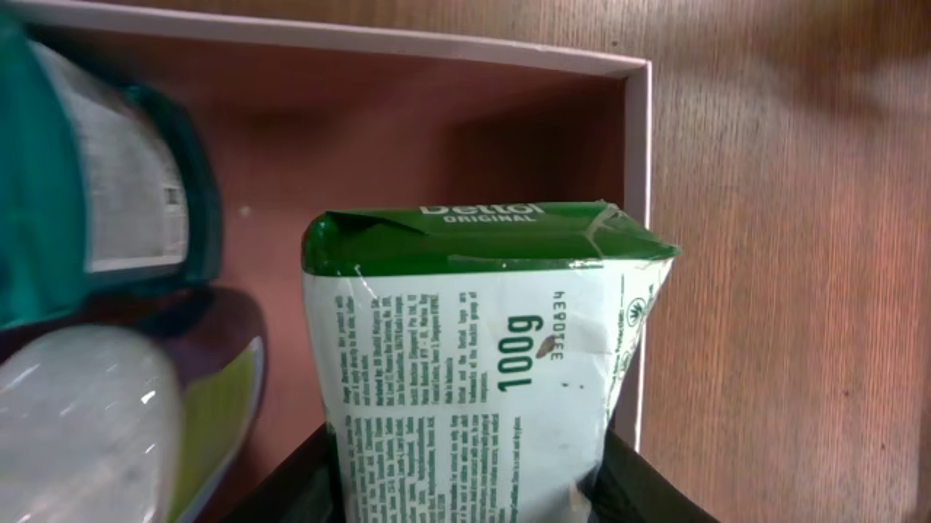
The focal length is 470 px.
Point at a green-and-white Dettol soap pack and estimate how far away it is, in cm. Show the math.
Position in the image: (480, 362)
Endpoints: (316, 370), (630, 360)
Size in pixels = √((630 - 316)² + (370 - 360)²) = 314 px
True size ≈ 4.4 cm
Distance from the camera = focal length · true size / size in pixels = 470 · 4.4 / 314 = 6.6 cm
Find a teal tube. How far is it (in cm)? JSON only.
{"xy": [88, 189], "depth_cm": 11.0}
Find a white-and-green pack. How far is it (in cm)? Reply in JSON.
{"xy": [101, 422], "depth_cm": 10.5}
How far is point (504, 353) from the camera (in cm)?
6.4
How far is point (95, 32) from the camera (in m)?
0.121
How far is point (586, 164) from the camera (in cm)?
18.1
